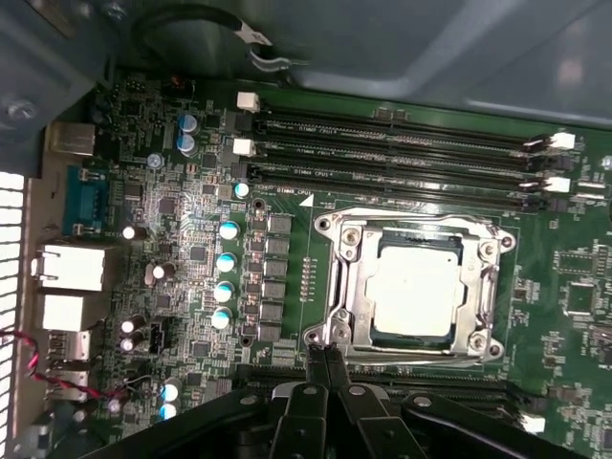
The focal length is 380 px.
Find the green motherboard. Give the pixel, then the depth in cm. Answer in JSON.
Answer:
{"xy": [192, 240], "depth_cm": 18.3}

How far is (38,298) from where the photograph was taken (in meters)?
0.149

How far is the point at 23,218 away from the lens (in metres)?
0.141

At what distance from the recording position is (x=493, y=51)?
13.4 centimetres

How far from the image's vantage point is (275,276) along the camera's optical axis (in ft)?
0.601

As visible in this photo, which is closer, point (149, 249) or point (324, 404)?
point (324, 404)

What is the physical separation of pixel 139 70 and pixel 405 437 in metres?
0.185

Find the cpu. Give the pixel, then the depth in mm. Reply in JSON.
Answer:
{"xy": [413, 290], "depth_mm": 184}

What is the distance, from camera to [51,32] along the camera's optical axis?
0.103 meters

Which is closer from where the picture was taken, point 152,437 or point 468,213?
point 152,437

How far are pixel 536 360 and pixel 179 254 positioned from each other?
193 mm

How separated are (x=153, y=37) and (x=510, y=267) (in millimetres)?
195

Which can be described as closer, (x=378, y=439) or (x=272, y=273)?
(x=378, y=439)

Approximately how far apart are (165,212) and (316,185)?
73 millimetres

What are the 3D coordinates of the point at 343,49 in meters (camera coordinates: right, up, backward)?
(0.016, 0.076, -0.153)

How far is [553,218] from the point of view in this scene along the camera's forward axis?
197mm

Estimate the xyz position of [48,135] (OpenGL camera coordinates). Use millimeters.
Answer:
(-101, 40, -149)

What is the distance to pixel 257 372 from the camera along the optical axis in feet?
0.607

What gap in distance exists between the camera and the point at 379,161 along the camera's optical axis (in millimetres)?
187
